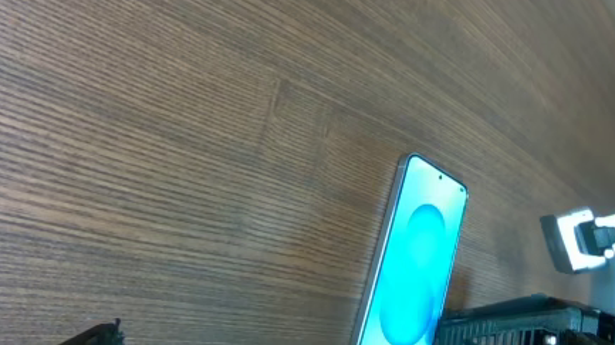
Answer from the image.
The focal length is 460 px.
What's the camera depth reading for point <321, 77>? It's about 26 cm away.
What's the camera depth reading for point <411, 46>? It's about 31 cm away.
What's the camera depth reading for point <43, 293>? It's about 18 cm away.
What's the camera depth reading for point <404, 320>? It's about 28 cm away.
What's the camera depth reading for point <597, 44>? It's about 50 cm away.
What's the camera depth reading for point <199, 141>? It's about 22 cm away.
Along the viewing direction, how far away is point <489, 267>? I'd estimate 36 cm.
